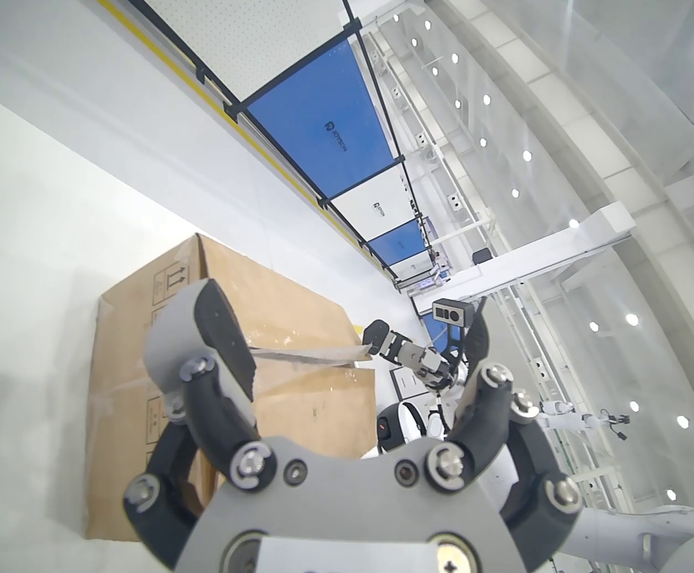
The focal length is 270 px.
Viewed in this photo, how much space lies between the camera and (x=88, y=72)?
1.104 m

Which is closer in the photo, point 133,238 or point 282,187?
point 133,238

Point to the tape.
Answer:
(302, 356)

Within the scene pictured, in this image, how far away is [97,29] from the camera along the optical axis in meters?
1.215

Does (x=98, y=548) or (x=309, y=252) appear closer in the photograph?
(x=98, y=548)

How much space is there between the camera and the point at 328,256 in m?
2.821

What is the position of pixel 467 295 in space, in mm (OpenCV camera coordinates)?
(2394, 171, 5202)

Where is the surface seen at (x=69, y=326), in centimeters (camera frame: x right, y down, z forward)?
(-28.6, 4.1, 25.9)

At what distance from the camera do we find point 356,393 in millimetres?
400

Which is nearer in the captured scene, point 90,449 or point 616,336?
point 90,449

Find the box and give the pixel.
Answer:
(302, 326)

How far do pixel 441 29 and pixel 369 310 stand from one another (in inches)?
254.66

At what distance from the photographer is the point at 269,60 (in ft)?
6.057

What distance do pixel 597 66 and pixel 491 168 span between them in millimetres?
2552

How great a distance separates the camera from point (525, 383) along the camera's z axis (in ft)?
0.266

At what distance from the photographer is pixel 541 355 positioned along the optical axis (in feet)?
17.348

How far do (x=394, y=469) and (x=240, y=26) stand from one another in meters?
2.455

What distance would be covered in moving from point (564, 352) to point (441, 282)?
110.01 inches

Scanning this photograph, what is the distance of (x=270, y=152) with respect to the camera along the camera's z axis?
249.0 centimetres
